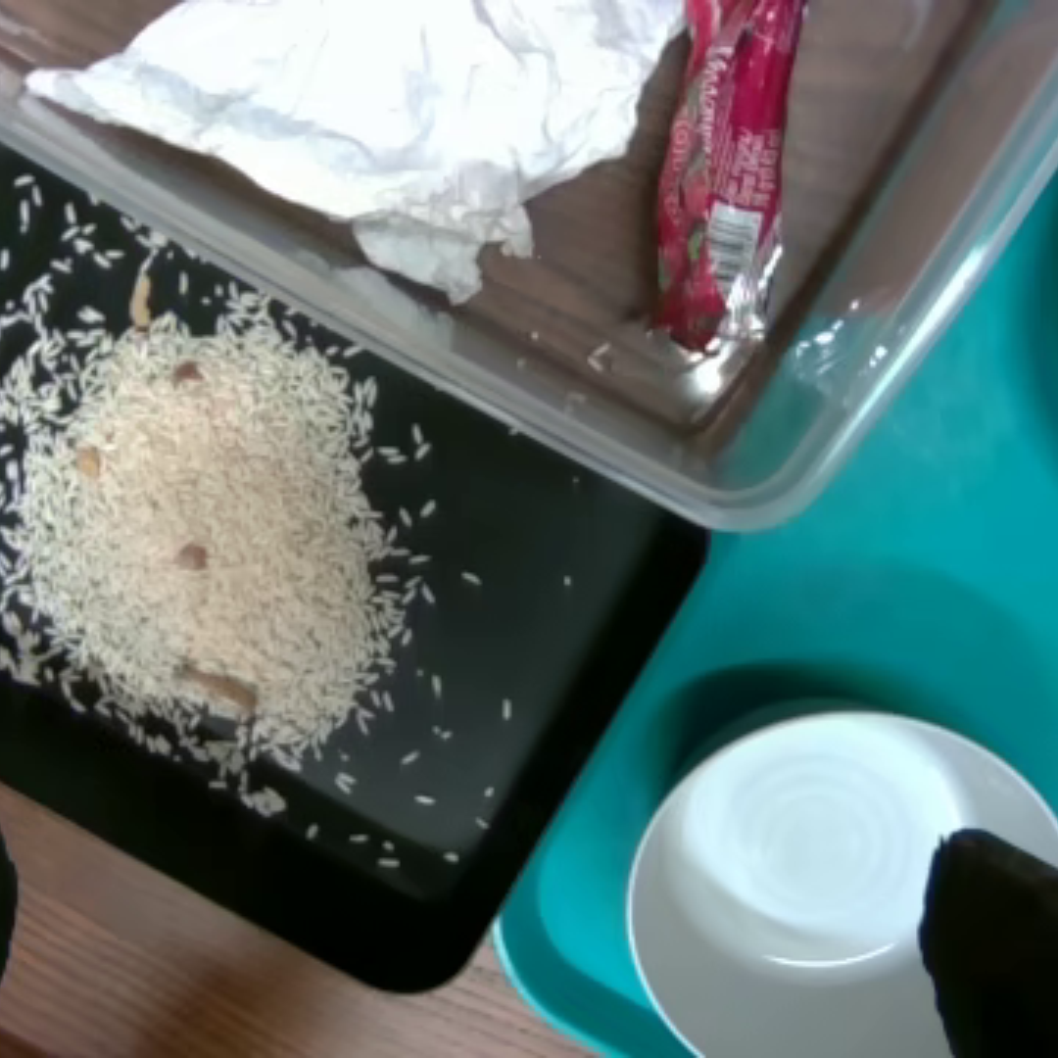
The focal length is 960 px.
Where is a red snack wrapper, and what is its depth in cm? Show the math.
Pixel: (721, 177)
Edges: (664, 166), (781, 179)
Size in pixels = sqrt((781 - 664)^2 + (179 - 166)^2) = 118 px
Physical size: about 3.0 cm
Depth = focal length * physical size / size in pixels = 960 * 3.0 / 118 = 24.4 cm
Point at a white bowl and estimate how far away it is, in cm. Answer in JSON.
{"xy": [800, 827], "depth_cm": 30.4}
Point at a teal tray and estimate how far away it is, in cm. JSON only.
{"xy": [971, 598], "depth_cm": 29.1}
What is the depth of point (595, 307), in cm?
29.0
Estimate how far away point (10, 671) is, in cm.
33.7
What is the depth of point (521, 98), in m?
0.250
